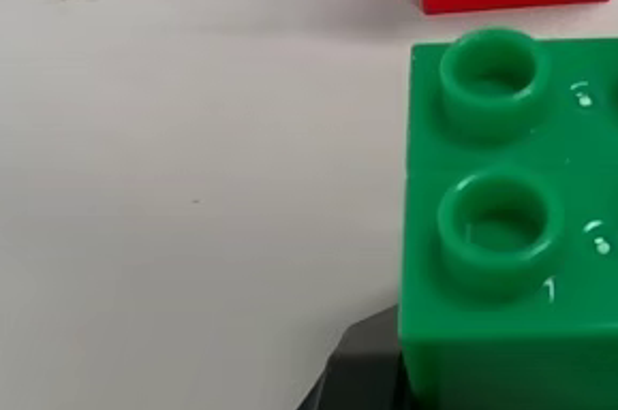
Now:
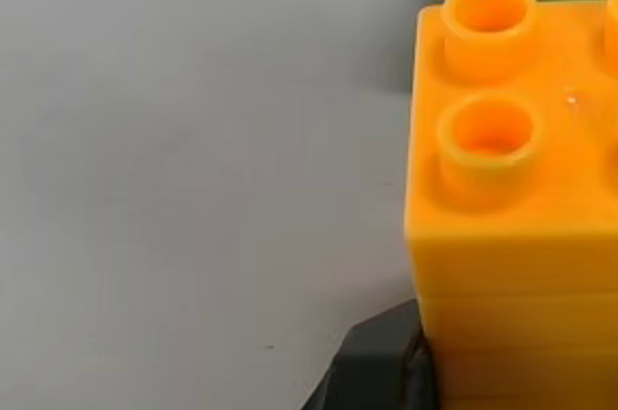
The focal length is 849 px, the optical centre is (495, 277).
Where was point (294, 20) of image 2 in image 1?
[198, 393]
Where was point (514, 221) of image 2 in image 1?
moved
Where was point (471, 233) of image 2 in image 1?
moved
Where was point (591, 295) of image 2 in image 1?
moved
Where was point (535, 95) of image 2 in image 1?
moved
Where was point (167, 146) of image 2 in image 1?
out of view
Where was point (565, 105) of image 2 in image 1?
moved
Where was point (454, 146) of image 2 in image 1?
moved
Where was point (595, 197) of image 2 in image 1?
moved
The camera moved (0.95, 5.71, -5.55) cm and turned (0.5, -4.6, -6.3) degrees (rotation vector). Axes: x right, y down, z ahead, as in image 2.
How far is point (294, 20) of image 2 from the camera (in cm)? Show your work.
Same point in image 1: (198, 393)
Lens distortion: small
Corrected for the turn = (198, 393) rotated by (-0.5, 4.6, 6.3) degrees = (261, 369)
Parallax in y = 369 - 20 = 349 px
Pixels from centre = 369 - 277 = 92 px
Depth = (focal length * move down - pixels from centre * move ahead) / parallax = (849 * 5.71 - 92 * (-5.55)) / 349 = (4847.79 - (-510.6)) / 349 = 5358.39 / 349 = 15.4 cm
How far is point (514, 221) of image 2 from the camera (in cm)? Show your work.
Same point in image 1: it moved, so can't triangulate
Depth: about 7.6 cm
